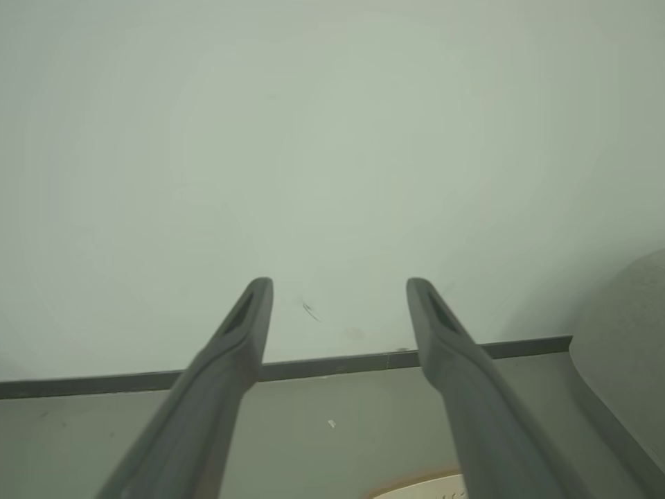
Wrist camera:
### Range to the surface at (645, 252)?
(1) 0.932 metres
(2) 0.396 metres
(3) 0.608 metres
(3) 0.608 metres

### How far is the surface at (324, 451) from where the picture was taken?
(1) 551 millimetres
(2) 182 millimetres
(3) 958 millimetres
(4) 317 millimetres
(1) 551 millimetres

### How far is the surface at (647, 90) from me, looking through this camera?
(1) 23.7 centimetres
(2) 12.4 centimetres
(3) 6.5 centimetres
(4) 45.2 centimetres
(4) 45.2 centimetres

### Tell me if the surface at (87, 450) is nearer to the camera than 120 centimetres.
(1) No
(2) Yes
(2) Yes

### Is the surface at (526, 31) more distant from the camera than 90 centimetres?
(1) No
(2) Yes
(1) No

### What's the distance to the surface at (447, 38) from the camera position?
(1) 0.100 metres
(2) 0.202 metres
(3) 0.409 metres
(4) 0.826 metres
(3) 0.409 metres

